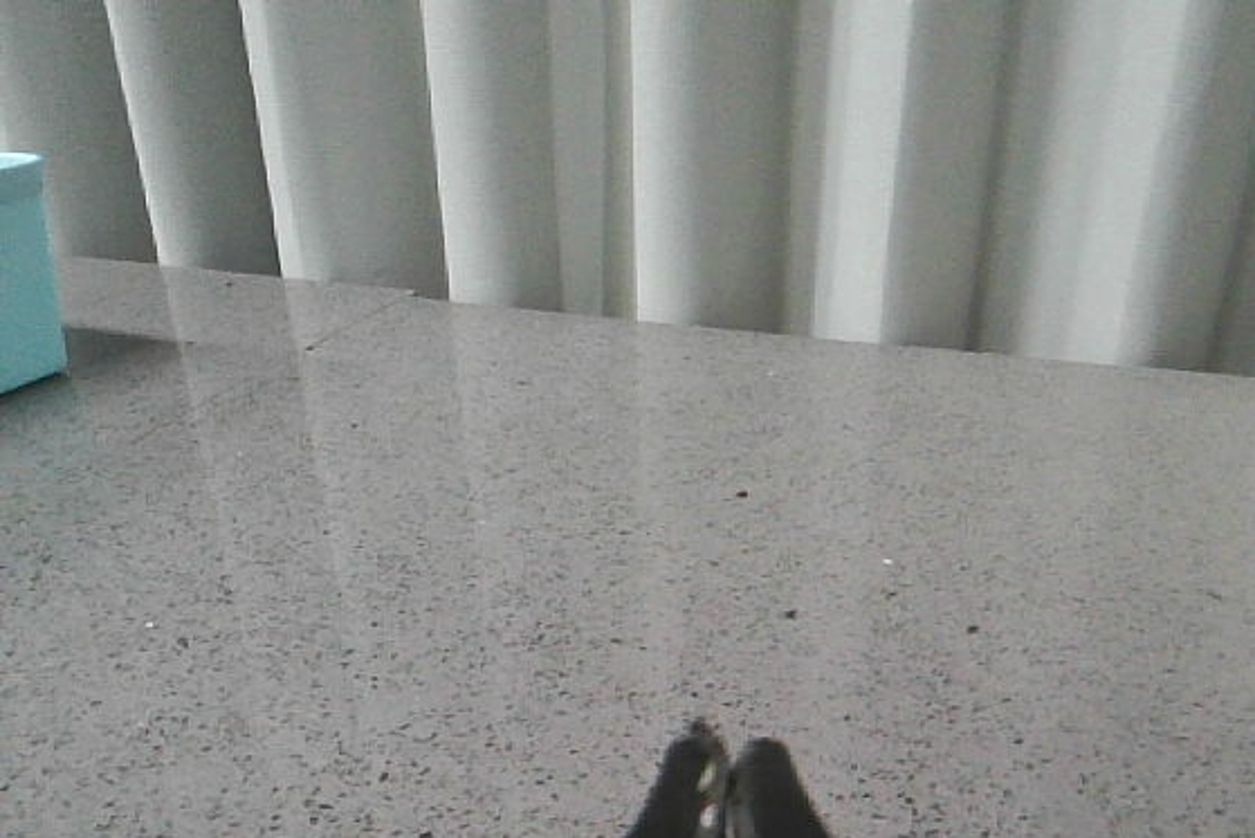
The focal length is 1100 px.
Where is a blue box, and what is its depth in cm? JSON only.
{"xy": [28, 270], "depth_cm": 52.6}
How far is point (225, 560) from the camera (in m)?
0.39
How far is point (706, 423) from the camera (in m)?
0.52
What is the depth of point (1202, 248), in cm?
57.8
